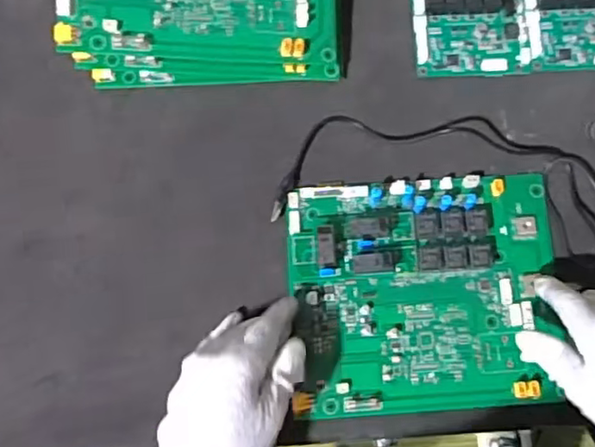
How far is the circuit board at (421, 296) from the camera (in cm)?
46.3
